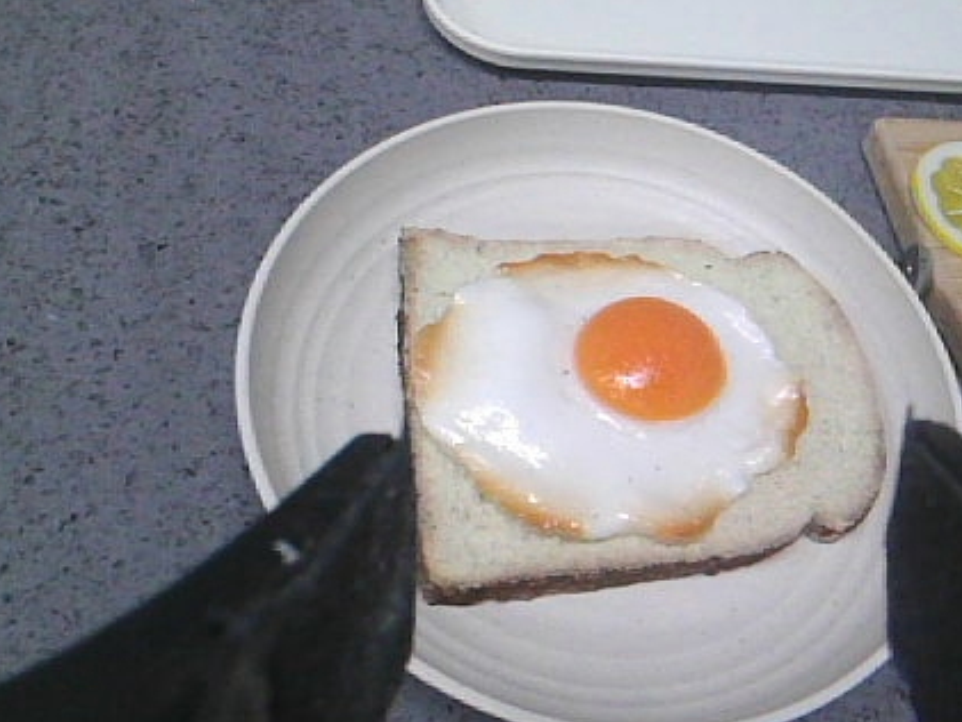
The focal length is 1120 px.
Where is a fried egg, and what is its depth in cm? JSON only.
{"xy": [608, 391], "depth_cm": 29.6}
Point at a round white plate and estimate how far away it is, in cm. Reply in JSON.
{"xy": [695, 659], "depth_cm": 27.9}
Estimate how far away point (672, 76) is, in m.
0.420
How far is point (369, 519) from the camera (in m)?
0.097
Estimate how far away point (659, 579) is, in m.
0.290
